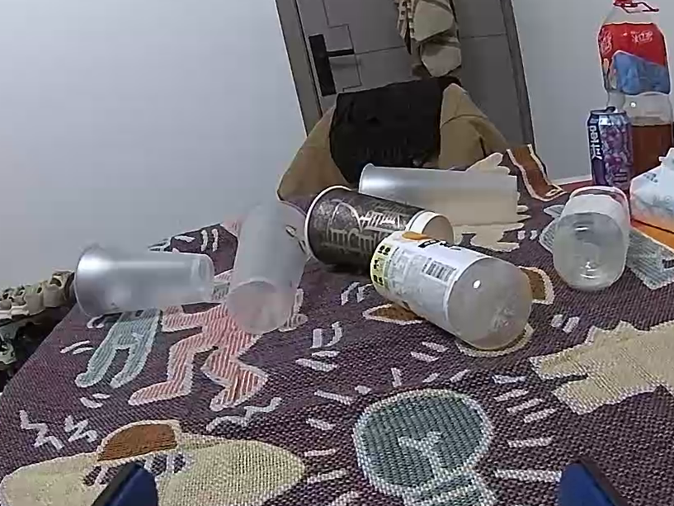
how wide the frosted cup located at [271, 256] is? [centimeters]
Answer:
6.3
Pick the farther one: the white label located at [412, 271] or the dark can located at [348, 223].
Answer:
dark can
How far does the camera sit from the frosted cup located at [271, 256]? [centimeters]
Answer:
46.3
